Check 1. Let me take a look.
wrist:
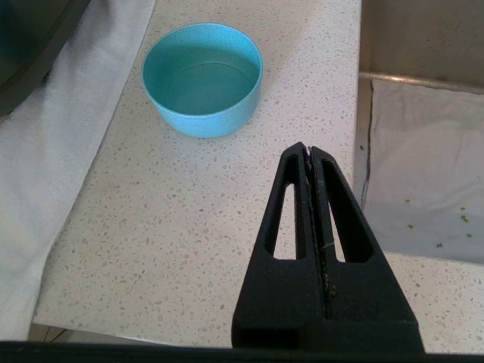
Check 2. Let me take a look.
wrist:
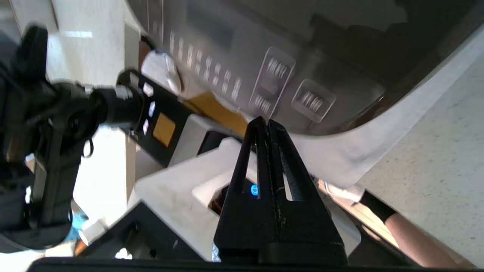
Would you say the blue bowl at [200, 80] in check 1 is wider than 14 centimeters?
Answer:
No.
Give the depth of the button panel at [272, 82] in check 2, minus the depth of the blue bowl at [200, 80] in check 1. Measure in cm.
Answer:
-20.2 centimeters.
